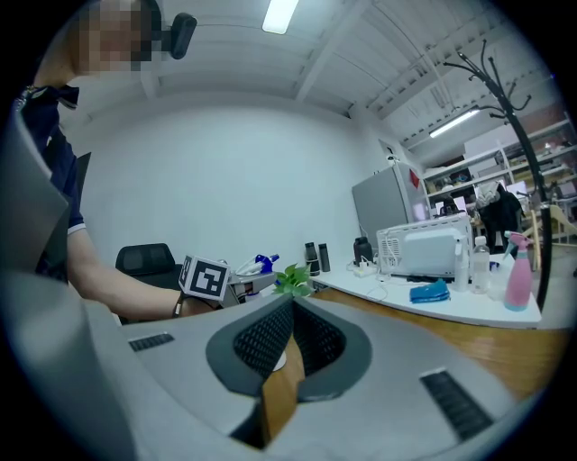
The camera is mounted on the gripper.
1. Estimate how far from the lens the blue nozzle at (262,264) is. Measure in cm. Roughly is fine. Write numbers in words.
Thirty-one centimetres.
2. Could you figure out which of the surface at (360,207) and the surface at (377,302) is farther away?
The surface at (360,207).
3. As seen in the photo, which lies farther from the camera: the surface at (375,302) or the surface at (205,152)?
The surface at (205,152).
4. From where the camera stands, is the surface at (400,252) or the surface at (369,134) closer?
The surface at (400,252).
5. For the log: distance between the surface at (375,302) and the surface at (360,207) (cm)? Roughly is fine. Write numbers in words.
One hundred centimetres.
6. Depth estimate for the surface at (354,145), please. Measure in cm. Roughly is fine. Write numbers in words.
One hundred forty-five centimetres.
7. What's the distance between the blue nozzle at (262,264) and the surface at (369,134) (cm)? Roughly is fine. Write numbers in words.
Two hundred centimetres.
